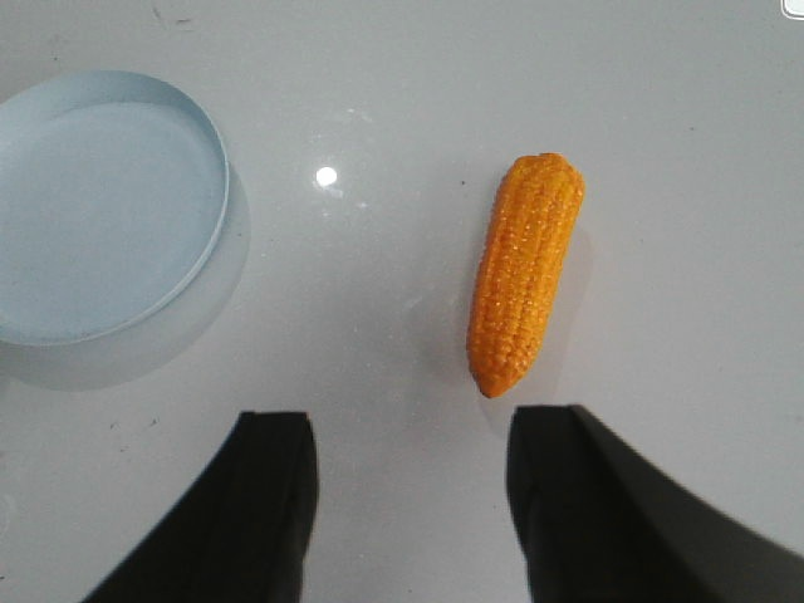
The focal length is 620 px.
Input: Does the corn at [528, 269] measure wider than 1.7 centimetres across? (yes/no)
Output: yes
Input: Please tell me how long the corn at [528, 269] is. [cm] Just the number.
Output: 13.5
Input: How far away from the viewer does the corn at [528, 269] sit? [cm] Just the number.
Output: 31.5
